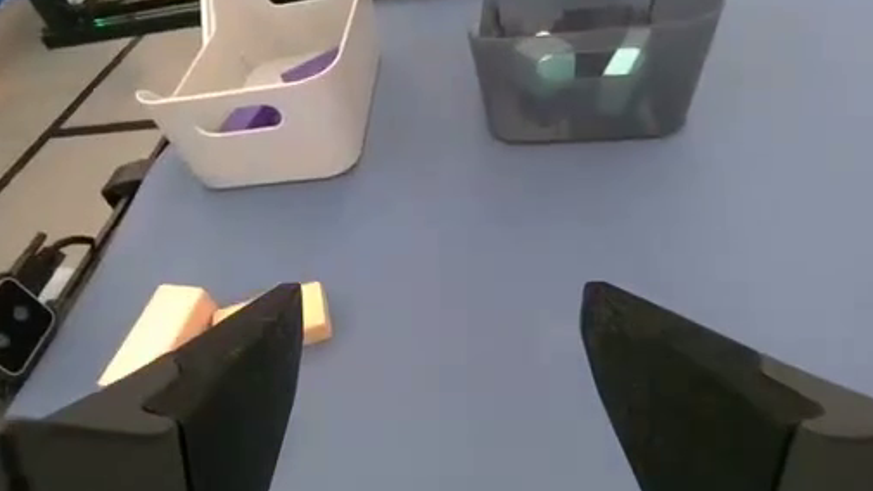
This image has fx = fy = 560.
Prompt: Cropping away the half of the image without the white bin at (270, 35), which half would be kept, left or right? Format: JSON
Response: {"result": "left"}

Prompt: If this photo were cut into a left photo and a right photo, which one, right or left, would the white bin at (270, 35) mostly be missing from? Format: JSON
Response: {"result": "right"}

